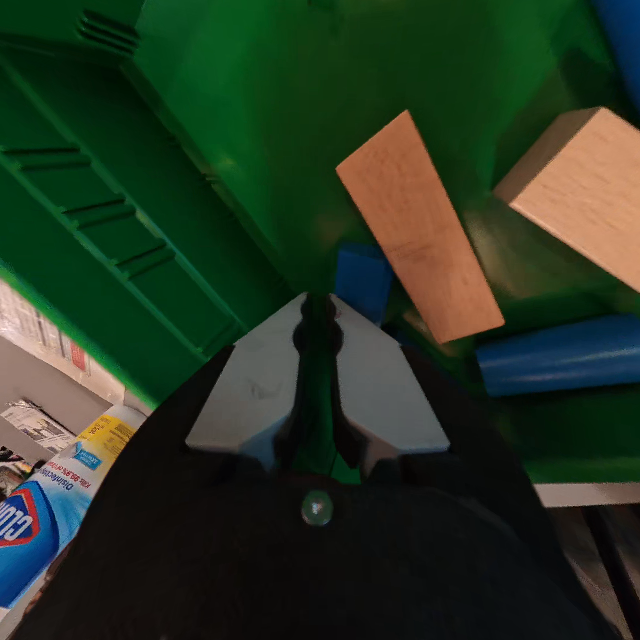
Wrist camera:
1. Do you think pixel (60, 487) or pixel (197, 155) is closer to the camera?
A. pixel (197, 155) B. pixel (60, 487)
A
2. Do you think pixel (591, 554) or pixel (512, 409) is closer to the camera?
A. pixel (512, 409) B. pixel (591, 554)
A
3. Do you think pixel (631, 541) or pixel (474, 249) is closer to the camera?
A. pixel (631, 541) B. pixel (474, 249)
B
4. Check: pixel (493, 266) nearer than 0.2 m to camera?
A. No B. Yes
B
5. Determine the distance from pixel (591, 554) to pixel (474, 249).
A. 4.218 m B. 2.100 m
B
